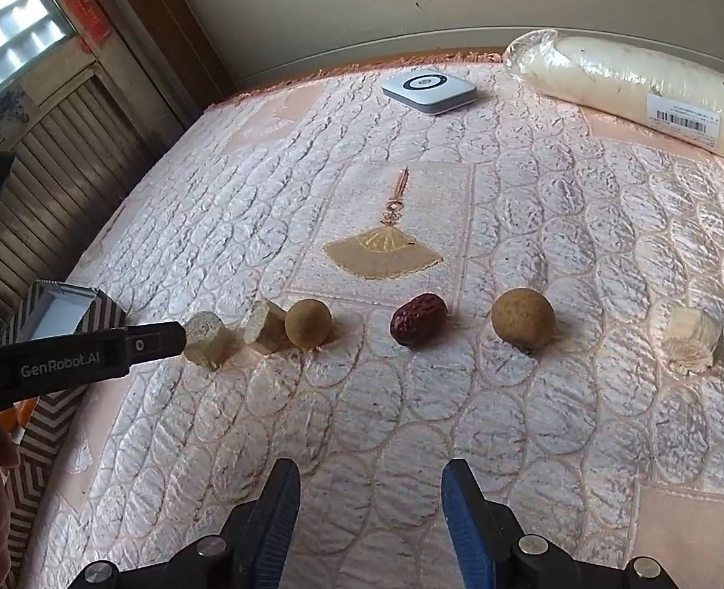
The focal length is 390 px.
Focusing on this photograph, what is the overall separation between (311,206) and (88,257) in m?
0.329

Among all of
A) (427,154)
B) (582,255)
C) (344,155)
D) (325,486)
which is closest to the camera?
(325,486)

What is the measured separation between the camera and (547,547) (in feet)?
0.208

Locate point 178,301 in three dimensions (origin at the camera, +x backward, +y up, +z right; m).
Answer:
(-0.268, -0.001, -0.134)

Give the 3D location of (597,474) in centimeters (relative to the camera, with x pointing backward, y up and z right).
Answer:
(-12.2, -6.6, 9.3)

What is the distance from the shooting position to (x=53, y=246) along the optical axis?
0.476 metres

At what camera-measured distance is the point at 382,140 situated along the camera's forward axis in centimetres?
31.8

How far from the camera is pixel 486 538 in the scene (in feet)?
0.227

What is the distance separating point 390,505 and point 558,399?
0.274 ft

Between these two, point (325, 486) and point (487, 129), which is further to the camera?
point (487, 129)

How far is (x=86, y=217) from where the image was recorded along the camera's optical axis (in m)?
0.531

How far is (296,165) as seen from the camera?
0.334 m

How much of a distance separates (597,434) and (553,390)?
2.7cm

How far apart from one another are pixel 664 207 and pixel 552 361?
0.469ft

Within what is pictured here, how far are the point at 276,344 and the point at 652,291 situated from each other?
0.198 m

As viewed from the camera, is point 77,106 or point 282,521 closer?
point 282,521

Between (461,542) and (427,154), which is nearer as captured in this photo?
(461,542)

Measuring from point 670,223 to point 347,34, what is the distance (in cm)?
63.0

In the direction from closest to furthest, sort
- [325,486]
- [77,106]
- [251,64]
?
1. [325,486]
2. [77,106]
3. [251,64]

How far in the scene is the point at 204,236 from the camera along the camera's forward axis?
312mm

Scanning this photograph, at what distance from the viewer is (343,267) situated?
233 mm

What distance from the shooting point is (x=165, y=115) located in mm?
645

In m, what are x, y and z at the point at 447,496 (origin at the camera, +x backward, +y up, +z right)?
(-0.099, -0.057, 0.025)
